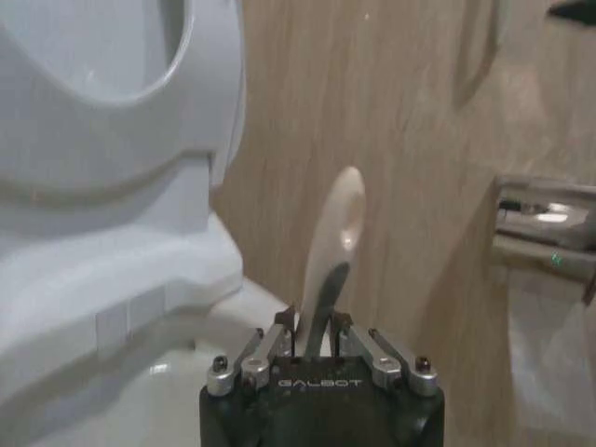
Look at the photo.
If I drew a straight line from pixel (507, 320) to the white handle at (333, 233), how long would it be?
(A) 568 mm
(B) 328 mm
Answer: (A)
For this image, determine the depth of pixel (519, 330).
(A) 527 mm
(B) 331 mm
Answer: (A)
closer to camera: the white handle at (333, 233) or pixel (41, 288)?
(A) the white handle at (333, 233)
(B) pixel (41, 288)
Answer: (A)
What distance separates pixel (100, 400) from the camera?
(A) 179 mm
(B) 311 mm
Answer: (B)
